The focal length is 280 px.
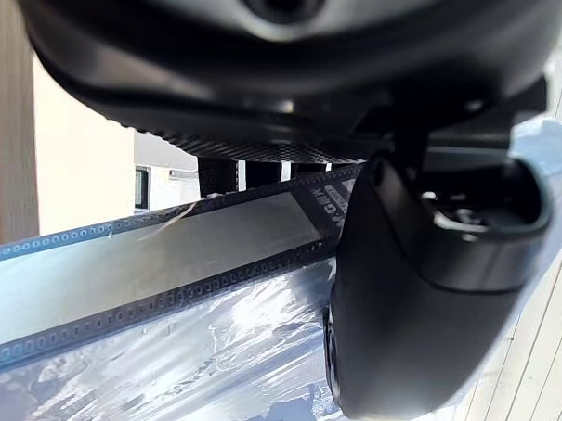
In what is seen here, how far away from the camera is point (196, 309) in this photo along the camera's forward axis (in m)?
0.073

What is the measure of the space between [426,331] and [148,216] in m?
0.082

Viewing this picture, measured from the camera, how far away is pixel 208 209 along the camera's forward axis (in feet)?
0.293

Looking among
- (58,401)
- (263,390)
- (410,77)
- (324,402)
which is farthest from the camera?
(324,402)

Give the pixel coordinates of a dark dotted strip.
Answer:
(319, 195)

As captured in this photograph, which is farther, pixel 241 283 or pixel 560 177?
pixel 560 177

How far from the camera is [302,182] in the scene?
9.8 centimetres

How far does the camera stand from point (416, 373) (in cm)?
5.9

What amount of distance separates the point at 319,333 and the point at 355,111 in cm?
7.4

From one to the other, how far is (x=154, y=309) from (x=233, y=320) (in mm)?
21

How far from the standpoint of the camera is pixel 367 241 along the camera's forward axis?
0.057 meters

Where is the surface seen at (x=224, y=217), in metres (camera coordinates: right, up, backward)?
(-0.018, -0.002, -0.087)

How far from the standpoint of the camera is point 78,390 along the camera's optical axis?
73 millimetres

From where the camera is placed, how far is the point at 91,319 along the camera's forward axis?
0.069m

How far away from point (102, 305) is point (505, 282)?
88 mm

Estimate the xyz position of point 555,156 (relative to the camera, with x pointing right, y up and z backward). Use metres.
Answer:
(0.108, 0.021, -0.106)

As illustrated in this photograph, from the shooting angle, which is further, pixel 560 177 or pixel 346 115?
pixel 560 177

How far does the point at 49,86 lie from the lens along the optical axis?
150 millimetres
